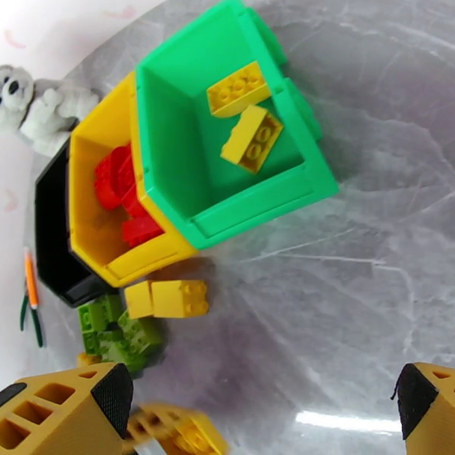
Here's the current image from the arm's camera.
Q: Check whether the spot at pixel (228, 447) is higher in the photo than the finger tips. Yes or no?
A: No.
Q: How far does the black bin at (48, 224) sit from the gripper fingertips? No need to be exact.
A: Measured from the fingertips, the black bin at (48, 224) is 39 centimeters away.
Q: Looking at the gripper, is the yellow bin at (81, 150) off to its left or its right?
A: Horizontally, the yellow bin at (81, 150) is offset from the gripper to the left.
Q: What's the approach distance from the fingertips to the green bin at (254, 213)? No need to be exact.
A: Along the tool axis, the green bin at (254, 213) sits beyond the tool tip by 14 centimeters.
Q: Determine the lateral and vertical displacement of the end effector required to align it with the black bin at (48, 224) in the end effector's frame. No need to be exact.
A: To line the gripper up with the black bin at (48, 224) in its own frame, it should move 29 centimeters left and 7 centimeters down.
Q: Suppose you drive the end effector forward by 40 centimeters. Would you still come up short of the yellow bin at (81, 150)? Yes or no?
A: No.
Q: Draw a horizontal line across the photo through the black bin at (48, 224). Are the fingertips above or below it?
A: The fingertips appear below the black bin at (48, 224) in the photo.
